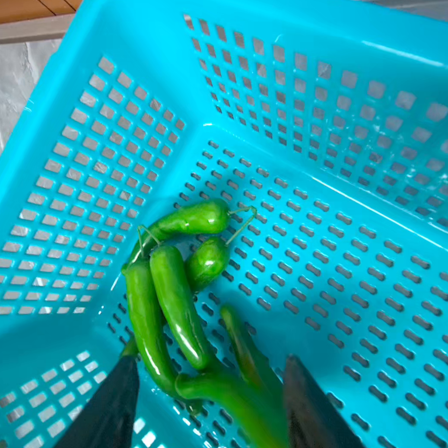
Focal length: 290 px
<question>how far should the hand go to the side and up or down to be in front of the teal basket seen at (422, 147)
a) 9 cm right / 5 cm up
b) 9 cm right / 5 cm down
c) 9 cm left / 5 cm down
d) 9 cm left / 5 cm up</question>
<answer>a</answer>
<question>Would a 17 cm advance of the TCP along its approach vector fall short of the small green pepper seen at (175, 295)?
a) No
b) Yes</question>
<answer>a</answer>
<question>How deep is the teal basket relative to the fingertips, in the gripper's pointing direction in centimeters? A rough figure will do.</question>
<answer>5 cm</answer>
<question>Relative to the gripper, how far over to the left or right is the small green pepper seen at (175, 295)?
a) 2 cm left
b) 2 cm right</question>
<answer>a</answer>
